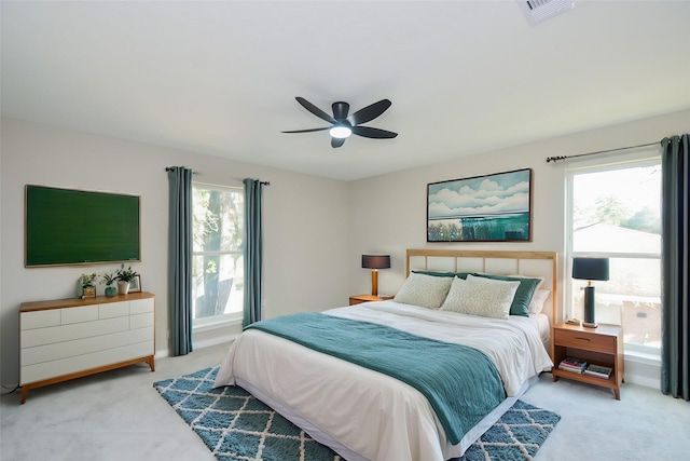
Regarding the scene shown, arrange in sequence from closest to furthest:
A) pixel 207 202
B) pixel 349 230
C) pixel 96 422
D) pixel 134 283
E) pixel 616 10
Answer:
pixel 616 10 → pixel 96 422 → pixel 134 283 → pixel 207 202 → pixel 349 230

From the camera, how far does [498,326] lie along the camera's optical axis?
2951 mm

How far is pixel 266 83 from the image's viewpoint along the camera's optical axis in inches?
94.8

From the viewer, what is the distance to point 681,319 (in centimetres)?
284

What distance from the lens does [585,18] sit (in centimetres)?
173

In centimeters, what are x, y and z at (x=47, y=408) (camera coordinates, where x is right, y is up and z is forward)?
(-245, -147, 271)

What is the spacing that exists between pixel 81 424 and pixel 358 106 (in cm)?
329

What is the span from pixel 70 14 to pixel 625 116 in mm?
4229

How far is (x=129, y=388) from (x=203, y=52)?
9.88 ft

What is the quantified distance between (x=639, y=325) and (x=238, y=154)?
4.83 metres

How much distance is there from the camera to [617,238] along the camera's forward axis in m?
3.35

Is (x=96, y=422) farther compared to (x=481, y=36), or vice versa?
(x=96, y=422)

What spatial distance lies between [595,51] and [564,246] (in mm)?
2207

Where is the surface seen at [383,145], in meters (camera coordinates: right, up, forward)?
(0.45, 1.01, 3.91)

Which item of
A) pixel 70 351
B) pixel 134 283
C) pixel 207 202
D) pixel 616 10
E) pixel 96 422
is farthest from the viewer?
pixel 207 202

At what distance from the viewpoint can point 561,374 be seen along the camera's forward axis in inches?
125

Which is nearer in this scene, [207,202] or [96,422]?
[96,422]

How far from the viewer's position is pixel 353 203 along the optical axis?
607cm

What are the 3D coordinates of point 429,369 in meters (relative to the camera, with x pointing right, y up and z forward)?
(0.51, -0.84, 2.00)

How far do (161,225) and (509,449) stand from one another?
4063 mm

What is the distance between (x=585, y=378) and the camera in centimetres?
306

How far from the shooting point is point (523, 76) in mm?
2301

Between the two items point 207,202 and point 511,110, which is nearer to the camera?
point 511,110
